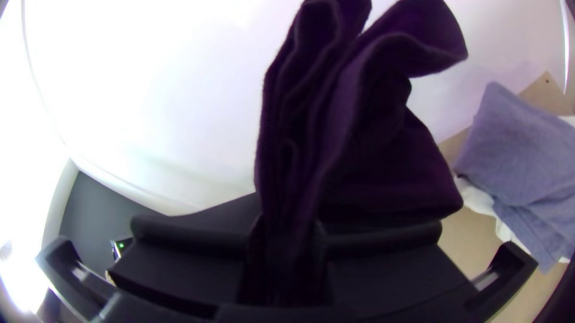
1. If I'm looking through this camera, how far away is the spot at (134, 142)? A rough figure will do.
Somewhere near 603 mm.
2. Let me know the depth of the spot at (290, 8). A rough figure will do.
Roughly 261 mm.
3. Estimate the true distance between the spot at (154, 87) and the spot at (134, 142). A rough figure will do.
Straight line: 349 mm.
